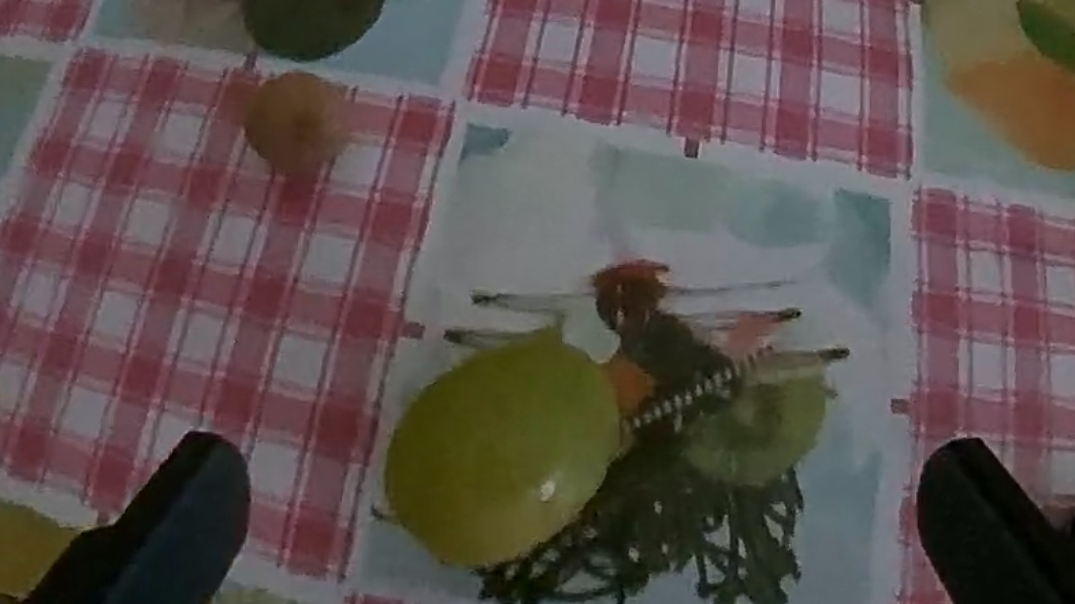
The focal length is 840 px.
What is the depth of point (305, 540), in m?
0.170
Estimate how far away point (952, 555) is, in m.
0.095
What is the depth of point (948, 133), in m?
0.222
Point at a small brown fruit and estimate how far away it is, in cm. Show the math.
Location: (293, 120)
Opposite edges: (283, 74), (316, 181)
Apparent size = sqrt((316 - 283)**2 + (181 - 74)**2) = 112 px
Actual size ~ 2.8 cm
Distance = focal length * actual size / apparent size = 840 * 2.8 / 112 = 21.0 cm
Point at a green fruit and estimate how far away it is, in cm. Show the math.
Location: (502, 453)
Opposite edges: (418, 540), (588, 354)
Apparent size = sqrt((588 - 418)**2 + (540 - 354)**2) = 252 px
Actual size ~ 4.9 cm
Distance = focal length * actual size / apparent size = 840 * 4.9 / 252 = 16.3 cm
